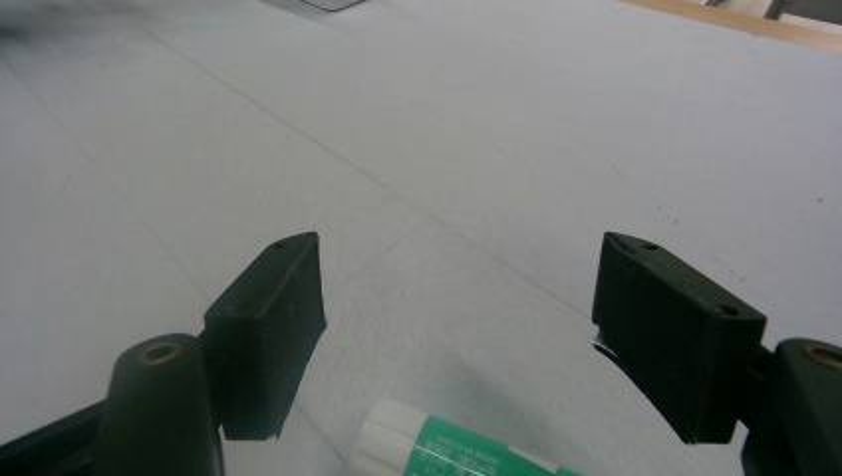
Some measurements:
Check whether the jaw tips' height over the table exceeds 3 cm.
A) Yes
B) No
A

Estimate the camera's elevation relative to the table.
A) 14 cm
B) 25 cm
A

